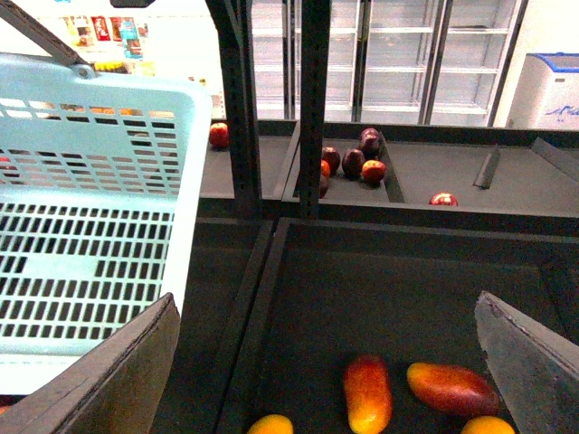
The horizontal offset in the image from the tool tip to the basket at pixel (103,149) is 22 cm to the left.
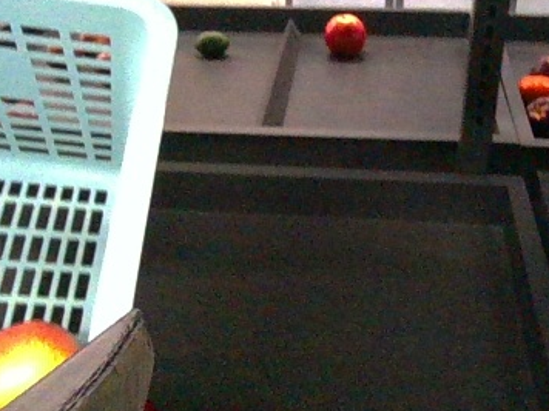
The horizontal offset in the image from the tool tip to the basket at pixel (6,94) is 25 cm to the left.
